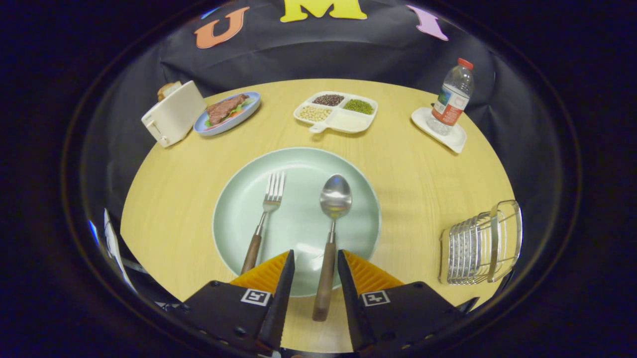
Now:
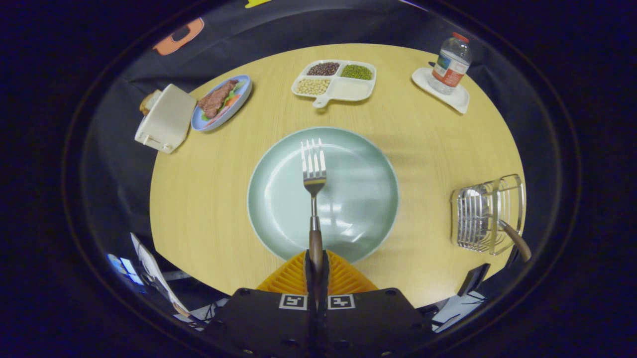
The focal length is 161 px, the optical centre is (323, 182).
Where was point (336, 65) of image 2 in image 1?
[341, 98]
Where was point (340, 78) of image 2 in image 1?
[341, 110]
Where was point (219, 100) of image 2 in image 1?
[226, 110]
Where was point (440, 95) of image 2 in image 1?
[436, 135]
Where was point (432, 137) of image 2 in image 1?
[424, 173]
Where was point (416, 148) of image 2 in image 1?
[406, 182]
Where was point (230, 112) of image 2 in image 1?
[231, 123]
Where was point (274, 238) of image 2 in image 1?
[232, 253]
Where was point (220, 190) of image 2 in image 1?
[196, 193]
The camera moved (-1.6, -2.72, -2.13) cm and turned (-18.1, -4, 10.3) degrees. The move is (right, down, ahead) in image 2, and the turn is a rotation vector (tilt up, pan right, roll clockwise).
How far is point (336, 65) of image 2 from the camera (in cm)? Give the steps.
Match in image 1: (341, 98)
Lens distortion: too large to triangulate
Estimated depth ≈ 26.9 cm
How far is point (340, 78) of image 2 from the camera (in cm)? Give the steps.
Match in image 1: (341, 110)
Lens distortion: too large to triangulate
Estimated depth ≈ 25.4 cm
